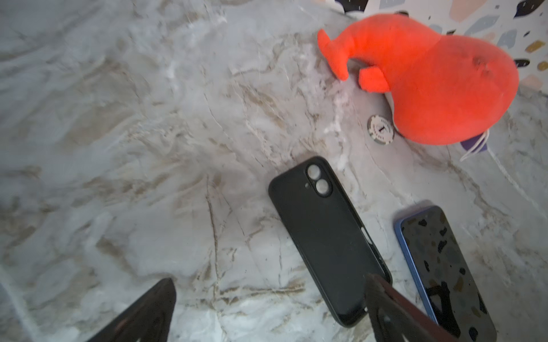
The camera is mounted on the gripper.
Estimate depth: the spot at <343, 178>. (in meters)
0.23m.
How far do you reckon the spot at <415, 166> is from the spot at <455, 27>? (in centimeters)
28cm.
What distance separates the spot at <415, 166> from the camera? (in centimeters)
26cm.
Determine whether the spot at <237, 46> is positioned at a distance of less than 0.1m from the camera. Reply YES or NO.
NO.
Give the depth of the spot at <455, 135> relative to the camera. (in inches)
9in.
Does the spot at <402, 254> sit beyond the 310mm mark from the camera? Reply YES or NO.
NO.
